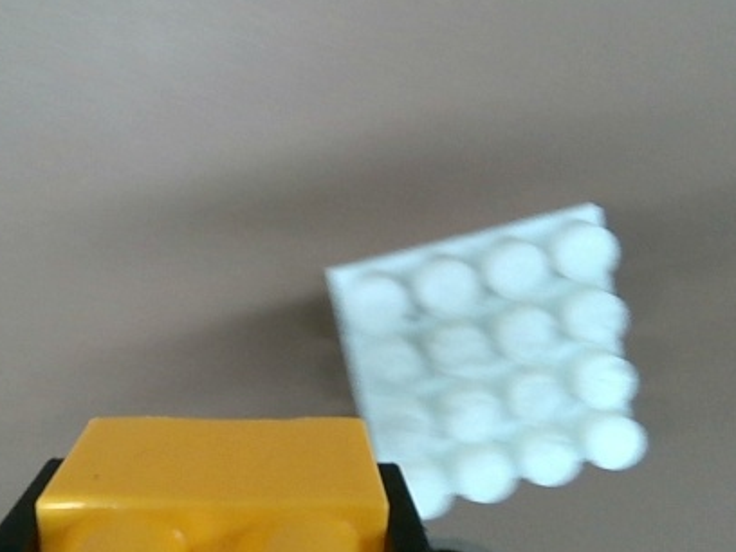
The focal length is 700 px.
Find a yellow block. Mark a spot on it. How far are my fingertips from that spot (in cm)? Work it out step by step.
Where the fingertips would meet: pixel (223, 492), depth ~ 16.4 cm
Yellow block: pixel (199, 536), depth ~ 12.2 cm
Forward = object depth - fingertip depth = 12.2 - 16.4 = -4.2 cm
Right of the fingertips ~ -0.2 cm
Down from the fingertips ~ -0.8 cm
Total distance = sqrt(forward**2 + right**2 + down**2) = sqrt((-4.2)**2 + (-0.2)**2 + (-0.8)**2) = 4.3 cm
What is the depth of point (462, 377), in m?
0.315
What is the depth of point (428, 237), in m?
0.326
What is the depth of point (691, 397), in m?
0.351
